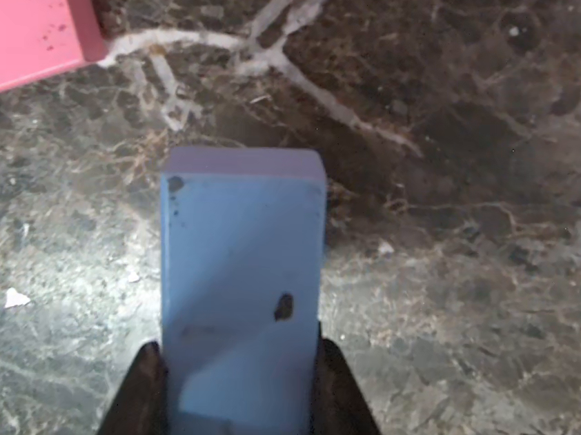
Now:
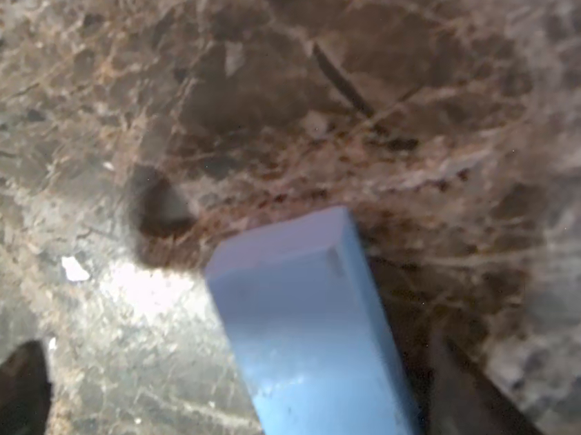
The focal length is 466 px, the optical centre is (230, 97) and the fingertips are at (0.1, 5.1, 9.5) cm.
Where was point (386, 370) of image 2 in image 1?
out of view
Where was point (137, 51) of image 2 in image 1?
out of view
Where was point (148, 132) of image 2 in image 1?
out of view
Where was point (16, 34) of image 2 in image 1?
[554, 267]
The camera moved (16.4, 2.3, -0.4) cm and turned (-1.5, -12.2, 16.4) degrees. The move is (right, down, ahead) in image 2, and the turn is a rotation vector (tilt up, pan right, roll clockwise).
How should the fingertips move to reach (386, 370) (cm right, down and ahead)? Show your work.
Match in image 1: out of view, so can't triangulate
Estimated depth ~ 7.9 cm
Right of the camera ~ 2.6 cm
Down from the camera ~ 4.3 cm
Offset = (right, down, depth) - fingertips = (2.6, 4.3, 7.9) - (0.1, 5.1, 9.5) = (2.5, -0.8, -1.6) cm
Between the fingers? maybe
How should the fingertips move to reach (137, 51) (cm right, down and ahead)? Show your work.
Match in image 1: out of view, so can't triangulate
Estimated depth ~ 9.8 cm
Right of the camera = (x - centre x) * depth / focal length = (137 - 230) * 9.8 / 466 = -2.0 cm
Down from the camera = (y - centre y) * depth / focal length = (51 - 97) * 9.8 / 466 = -1.0 cm
Offset = (right, down, depth) - fingertips = (-2.0, -1.0, 9.8) - (0.1, 5.1, 9.5) = (-2.1, -6.1, 0.3) cm
Between the fingers? no
